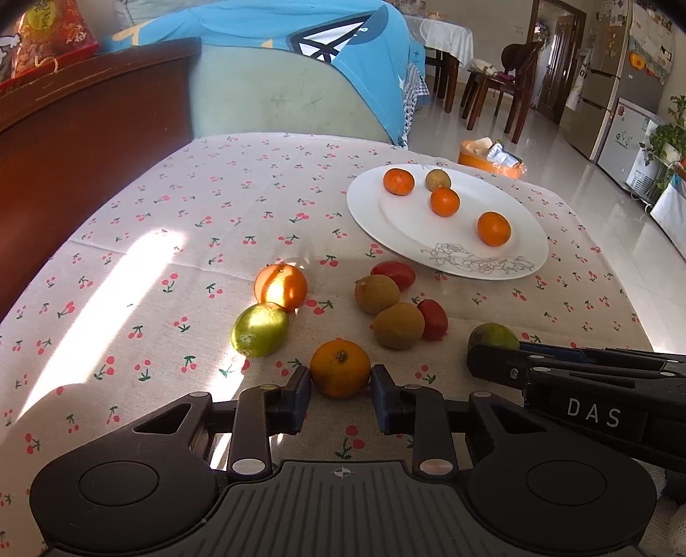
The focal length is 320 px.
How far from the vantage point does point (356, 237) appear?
26.5cm

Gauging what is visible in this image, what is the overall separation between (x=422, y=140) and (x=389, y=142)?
1297mm

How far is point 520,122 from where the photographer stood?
1.695m

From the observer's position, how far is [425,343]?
195 mm

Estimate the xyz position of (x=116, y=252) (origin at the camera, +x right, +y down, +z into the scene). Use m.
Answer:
(-0.198, -0.039, 0.224)

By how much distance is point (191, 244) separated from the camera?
240 millimetres

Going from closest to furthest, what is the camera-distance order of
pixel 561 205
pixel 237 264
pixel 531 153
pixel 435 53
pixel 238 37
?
pixel 237 264 → pixel 238 37 → pixel 561 205 → pixel 531 153 → pixel 435 53

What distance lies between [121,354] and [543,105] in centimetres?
534.4

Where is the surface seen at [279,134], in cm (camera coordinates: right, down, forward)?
(-9.6, -23.6, 41.8)

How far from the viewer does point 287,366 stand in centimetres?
17.7

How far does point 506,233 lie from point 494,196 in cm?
9.9

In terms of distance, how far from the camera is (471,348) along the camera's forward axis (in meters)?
0.171

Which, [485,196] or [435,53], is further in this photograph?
[435,53]

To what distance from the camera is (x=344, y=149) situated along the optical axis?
1.338ft

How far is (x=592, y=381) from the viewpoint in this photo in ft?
0.255

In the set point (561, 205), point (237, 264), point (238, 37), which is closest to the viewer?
point (237, 264)

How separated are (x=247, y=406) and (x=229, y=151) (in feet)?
1.293

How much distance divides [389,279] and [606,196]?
2276mm

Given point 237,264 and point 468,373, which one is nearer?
point 468,373

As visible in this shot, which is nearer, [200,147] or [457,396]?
[457,396]

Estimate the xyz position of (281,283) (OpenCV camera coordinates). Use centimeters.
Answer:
(-3.9, -0.8, 19.1)

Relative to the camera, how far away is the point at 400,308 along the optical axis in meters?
0.186

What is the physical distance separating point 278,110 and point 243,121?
0.060 m
